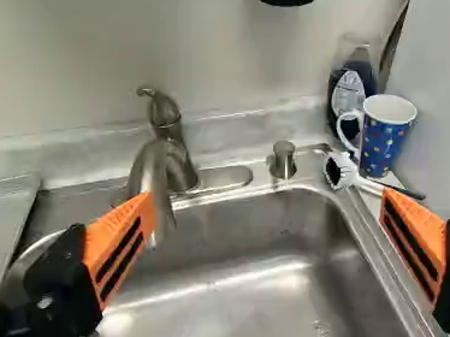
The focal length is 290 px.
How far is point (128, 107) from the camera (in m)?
0.54
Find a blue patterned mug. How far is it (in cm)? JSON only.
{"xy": [383, 136], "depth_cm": 48.6}
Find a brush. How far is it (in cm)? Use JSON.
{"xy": [341, 171], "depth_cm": 50.9}
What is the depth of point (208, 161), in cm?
60.1
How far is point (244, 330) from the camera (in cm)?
54.0
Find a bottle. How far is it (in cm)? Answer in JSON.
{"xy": [354, 84], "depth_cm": 52.3}
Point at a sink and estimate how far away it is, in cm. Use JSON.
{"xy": [284, 312], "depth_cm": 56.0}
